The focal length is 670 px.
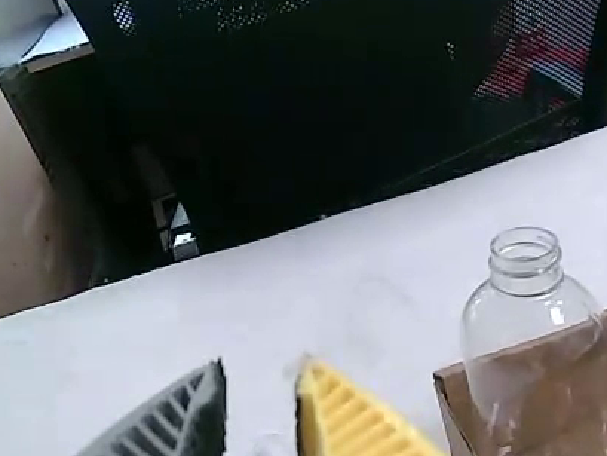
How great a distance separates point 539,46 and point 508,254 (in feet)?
1.546

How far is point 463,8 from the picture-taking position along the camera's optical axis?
0.561m

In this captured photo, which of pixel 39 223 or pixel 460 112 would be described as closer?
pixel 460 112

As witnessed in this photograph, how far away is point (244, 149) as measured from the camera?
0.624 metres

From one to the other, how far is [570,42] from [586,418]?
1.593 feet

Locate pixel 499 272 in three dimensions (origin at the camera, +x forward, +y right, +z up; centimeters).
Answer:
(19.4, 5.6, -1.3)

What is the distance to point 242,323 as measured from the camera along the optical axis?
391 mm

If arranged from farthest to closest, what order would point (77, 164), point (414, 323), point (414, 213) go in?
point (77, 164) → point (414, 213) → point (414, 323)

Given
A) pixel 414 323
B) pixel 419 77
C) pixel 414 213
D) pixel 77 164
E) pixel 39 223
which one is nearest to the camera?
pixel 414 323

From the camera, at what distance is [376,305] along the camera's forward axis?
0.373 m

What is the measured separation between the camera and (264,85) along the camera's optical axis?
573 mm

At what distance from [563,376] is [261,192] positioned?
1.604 ft

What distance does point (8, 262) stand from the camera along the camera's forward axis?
1.209 meters

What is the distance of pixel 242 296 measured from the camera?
0.414 meters

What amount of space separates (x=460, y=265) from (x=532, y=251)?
0.645 feet

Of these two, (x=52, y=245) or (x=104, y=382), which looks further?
(x=52, y=245)

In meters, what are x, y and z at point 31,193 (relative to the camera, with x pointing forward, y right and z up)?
(1.397, -0.574, 0.072)

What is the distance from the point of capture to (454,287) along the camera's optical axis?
0.369 metres

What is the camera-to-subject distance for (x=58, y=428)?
0.351 m

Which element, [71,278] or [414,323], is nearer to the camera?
[414,323]

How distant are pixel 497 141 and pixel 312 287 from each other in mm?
338

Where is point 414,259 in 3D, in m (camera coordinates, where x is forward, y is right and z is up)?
(0.400, 0.066, -0.019)

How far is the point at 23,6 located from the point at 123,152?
17.75 inches
